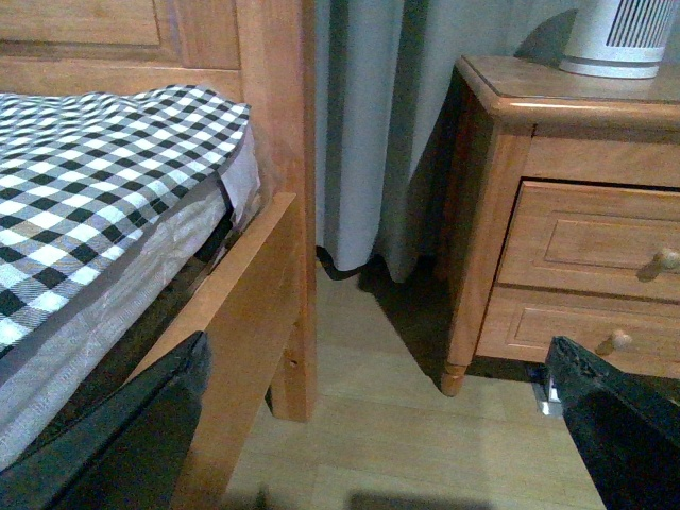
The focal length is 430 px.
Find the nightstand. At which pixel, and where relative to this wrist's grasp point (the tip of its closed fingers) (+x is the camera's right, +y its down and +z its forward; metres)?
(500, 128), offset (0.161, -0.162, 0.344)

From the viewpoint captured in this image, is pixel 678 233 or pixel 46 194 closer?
pixel 46 194

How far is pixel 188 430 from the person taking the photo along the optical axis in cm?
9.1

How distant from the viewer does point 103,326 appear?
0.698 feet

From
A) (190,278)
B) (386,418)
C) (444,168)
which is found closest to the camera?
(190,278)

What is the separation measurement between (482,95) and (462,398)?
1.569ft

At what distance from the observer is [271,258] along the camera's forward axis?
0.378 m

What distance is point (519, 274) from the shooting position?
0.535m

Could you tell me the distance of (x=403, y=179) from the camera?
0.835 metres

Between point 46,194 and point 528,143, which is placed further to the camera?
point 528,143

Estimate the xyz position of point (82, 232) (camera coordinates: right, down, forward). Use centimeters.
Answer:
(-12.0, -1.3, 19.6)

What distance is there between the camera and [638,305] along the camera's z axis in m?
0.535

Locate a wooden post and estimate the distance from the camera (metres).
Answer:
(279, 158), 0.430 metres

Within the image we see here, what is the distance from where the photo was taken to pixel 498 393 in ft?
2.339

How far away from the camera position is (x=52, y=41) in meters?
0.412

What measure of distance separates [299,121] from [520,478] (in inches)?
21.92

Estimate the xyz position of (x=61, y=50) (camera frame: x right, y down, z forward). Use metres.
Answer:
(-0.275, -0.208, 0.415)

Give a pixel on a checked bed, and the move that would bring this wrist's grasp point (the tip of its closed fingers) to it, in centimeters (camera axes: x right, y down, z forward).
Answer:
(97, 181), offset (-14.2, -6.5, 12.9)

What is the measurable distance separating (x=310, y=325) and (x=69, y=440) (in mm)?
499

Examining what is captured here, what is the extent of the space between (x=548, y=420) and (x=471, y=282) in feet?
0.975
